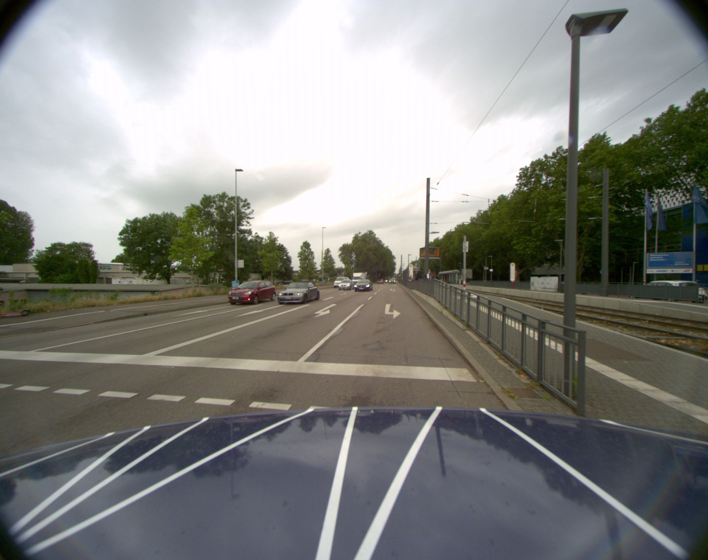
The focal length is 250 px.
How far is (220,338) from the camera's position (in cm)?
725

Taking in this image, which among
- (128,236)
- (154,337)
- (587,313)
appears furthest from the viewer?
(128,236)

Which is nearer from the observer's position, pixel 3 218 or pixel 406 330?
pixel 406 330

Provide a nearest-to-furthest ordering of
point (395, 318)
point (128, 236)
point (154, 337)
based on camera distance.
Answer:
point (154, 337) < point (395, 318) < point (128, 236)

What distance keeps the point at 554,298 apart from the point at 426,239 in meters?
10.0

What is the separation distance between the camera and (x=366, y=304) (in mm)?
16088

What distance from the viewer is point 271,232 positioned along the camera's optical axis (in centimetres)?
3377

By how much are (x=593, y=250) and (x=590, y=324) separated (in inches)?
1475

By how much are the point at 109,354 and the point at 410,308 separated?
1139cm

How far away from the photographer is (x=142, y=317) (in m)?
11.0

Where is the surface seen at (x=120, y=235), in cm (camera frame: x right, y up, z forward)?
(-3955, 792, 4186)

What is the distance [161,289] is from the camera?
28856 mm

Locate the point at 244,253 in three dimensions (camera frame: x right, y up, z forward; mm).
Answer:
(-20611, 5388, 46109)

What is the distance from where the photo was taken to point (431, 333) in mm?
7493

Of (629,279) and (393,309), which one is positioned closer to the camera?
(393,309)

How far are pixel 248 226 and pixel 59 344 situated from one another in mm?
44813

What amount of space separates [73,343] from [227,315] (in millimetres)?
5183

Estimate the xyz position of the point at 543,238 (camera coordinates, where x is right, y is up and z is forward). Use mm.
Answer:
(27140, 6327, 35872)

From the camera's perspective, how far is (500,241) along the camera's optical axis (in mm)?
48744

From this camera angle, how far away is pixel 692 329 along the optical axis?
28.9 ft

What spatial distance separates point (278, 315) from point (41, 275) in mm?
93813

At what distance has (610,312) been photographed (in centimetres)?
1224

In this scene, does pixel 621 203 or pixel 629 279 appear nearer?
pixel 621 203
